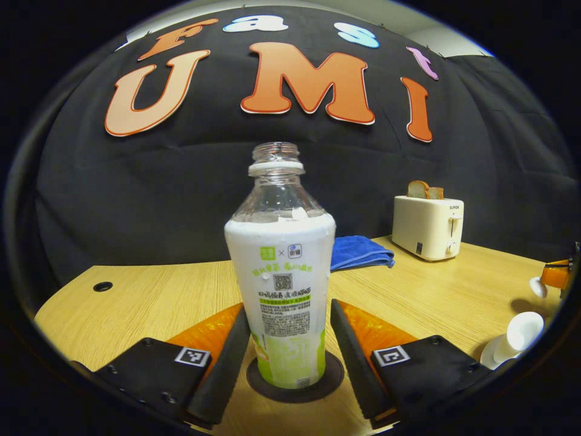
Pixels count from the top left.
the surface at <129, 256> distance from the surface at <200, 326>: 52.1 centimeters
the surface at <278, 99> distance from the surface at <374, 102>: 31.6 centimeters
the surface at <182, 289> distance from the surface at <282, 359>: 30.5 centimeters
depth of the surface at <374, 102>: 47.3 centimeters
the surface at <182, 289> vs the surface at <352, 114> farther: the surface at <352, 114>
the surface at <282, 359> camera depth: 9.9 centimeters
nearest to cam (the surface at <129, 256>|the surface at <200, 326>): the surface at <200, 326>
